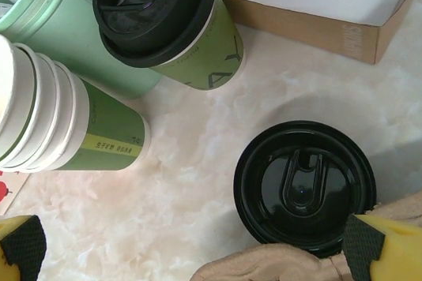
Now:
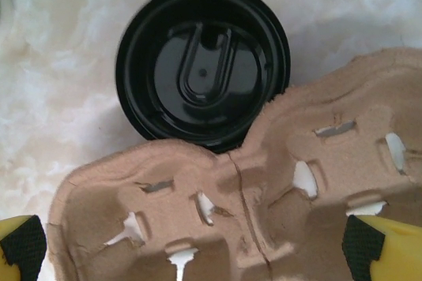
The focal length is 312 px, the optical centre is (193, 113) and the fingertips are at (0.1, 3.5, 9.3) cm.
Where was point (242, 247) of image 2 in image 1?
out of view
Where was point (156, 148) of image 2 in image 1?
[269, 250]
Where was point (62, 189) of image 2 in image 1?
out of view
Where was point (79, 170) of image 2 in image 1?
[207, 265]
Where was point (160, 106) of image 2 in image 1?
[266, 215]
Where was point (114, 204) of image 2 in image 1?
out of view
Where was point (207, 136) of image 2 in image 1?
[309, 241]
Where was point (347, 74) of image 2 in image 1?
out of view
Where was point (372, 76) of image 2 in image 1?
out of view
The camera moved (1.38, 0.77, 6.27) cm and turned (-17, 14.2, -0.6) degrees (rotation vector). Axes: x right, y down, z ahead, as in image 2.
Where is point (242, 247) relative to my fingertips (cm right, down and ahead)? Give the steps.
Same point in image 1: out of view, so can't triangulate
Estimated depth ~ 15.8 cm
Right of the camera = (x - centre x) * depth / focal length = (242 - 193) * 15.8 / 312 = 2.5 cm
Down from the camera = (y - centre y) * depth / focal length = (247 - 113) * 15.8 / 312 = 6.8 cm
From the fingertips = (right, down, depth) - fingertips = (2.5, 6.8, 15.8) - (0.1, 3.5, 9.3) = (2.4, 3.3, 6.5) cm
Between the fingers? no
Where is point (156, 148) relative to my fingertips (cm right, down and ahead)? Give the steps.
Same point in image 1: (269, 250)
Lens distortion: small
With the camera's turn undone = (269, 250) rotated by (17, -14.2, 0.6) degrees = (186, 148)
Shift in x = 186 - 156 = 30 px
Pixels from centre = 186 - 193 = -7 px
Depth = (focal length * move right - pixels from centre * move ahead) / shift = (312 * 1.38 - (-7) * 6.27) / 30 = (430.56 - (-43.89)) / 30 = 474.45 / 30 = 15.8 cm
Right of the camera = (x - centre x) * depth / focal length = (156 - 193) * 15.8 / 312 = -1.9 cm
Down from the camera = (y - centre y) * depth / focal length = (148 - 113) * 15.8 / 312 = 1.8 cm
From the fingertips = (right, down, depth) - fingertips = (-1.9, 1.8, 15.8) - (0.1, 3.5, 9.3) = (-2.0, -1.7, 6.5) cm
Between the fingers? no
